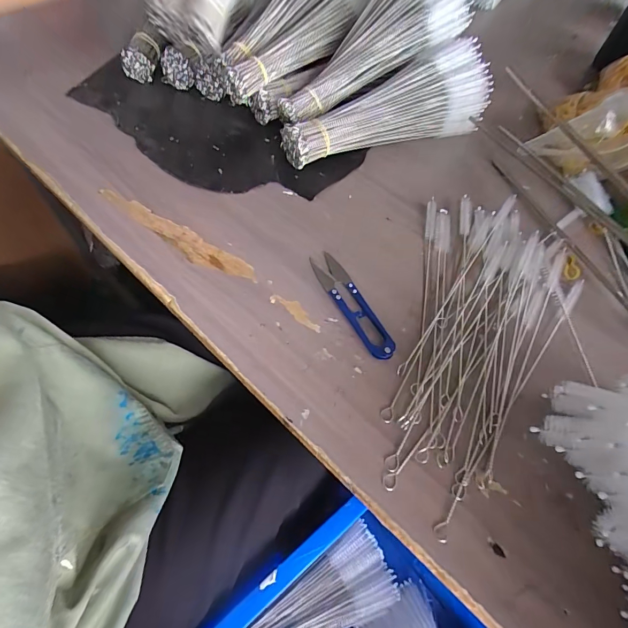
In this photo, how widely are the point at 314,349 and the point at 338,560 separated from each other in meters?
0.31

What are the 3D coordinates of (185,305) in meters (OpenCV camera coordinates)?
(-0.110, -0.008, 0.318)

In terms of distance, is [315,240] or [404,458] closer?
[404,458]

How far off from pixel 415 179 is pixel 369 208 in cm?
7.9

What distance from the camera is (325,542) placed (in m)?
0.34

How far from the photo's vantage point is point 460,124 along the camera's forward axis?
18.00 inches

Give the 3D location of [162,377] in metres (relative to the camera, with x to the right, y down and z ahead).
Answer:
(-0.167, 0.070, 0.409)

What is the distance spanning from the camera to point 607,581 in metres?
0.23

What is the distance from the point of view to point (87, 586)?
0.25 meters

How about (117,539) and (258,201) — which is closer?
(117,539)

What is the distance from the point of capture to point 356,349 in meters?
0.31

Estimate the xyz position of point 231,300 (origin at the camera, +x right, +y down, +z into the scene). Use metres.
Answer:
(-0.073, -0.012, 0.326)

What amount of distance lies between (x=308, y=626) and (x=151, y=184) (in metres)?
0.54

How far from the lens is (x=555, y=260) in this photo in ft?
1.19

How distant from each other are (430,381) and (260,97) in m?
0.36

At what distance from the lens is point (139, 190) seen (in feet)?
1.28

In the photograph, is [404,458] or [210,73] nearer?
[404,458]

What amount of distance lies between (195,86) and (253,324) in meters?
0.35

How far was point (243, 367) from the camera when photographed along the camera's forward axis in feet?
0.96

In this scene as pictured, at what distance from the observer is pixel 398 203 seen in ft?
1.32

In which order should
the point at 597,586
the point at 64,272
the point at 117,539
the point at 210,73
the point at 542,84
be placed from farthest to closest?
the point at 64,272 → the point at 542,84 → the point at 210,73 → the point at 117,539 → the point at 597,586

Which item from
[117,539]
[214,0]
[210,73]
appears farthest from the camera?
[210,73]

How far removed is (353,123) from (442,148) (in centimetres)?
13.1
